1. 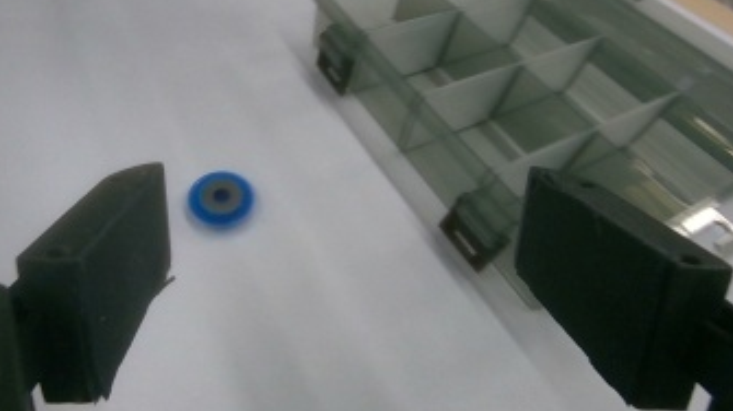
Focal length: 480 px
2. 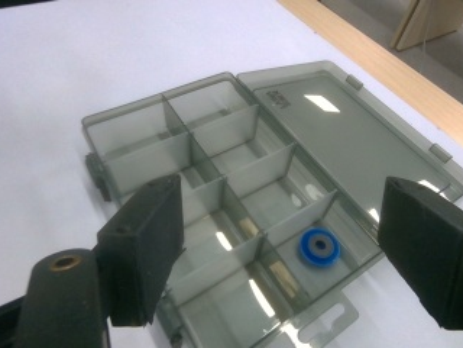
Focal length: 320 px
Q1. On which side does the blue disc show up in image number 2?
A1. Right.

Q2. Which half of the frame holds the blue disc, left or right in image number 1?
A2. Left.

